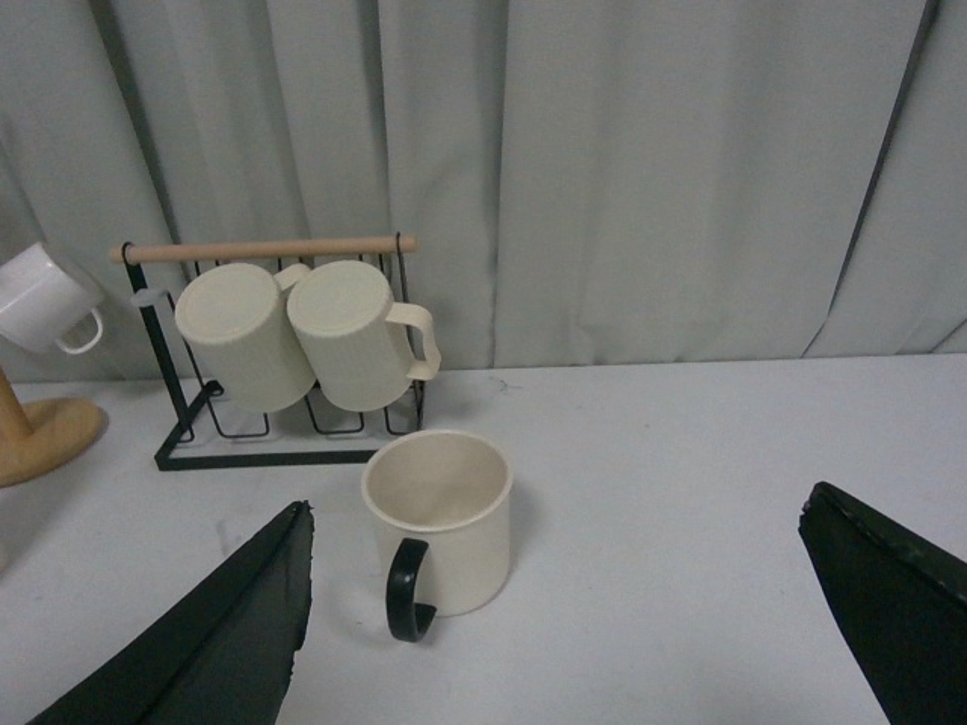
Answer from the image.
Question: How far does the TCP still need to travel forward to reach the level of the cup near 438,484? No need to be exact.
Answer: 0.26 metres

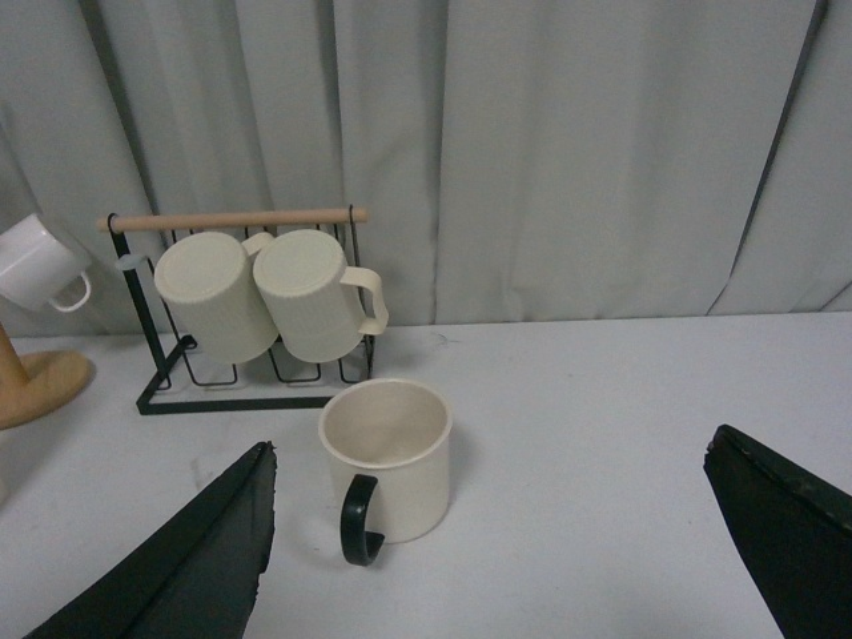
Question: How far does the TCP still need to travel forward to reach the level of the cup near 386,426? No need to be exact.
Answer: 0.26 metres

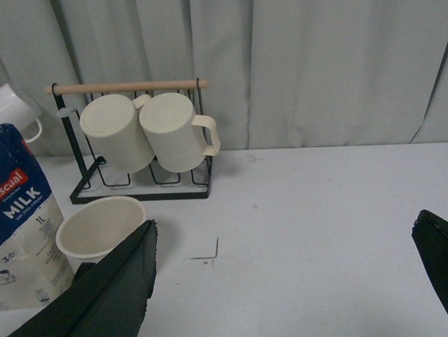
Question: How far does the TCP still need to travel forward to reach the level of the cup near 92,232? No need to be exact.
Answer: 0.21 metres

